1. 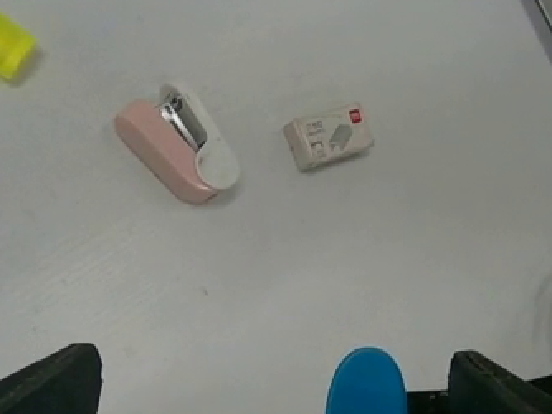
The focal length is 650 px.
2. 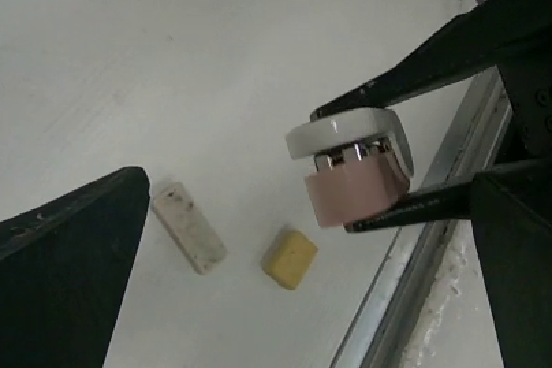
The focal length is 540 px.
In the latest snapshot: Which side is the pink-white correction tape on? Right.
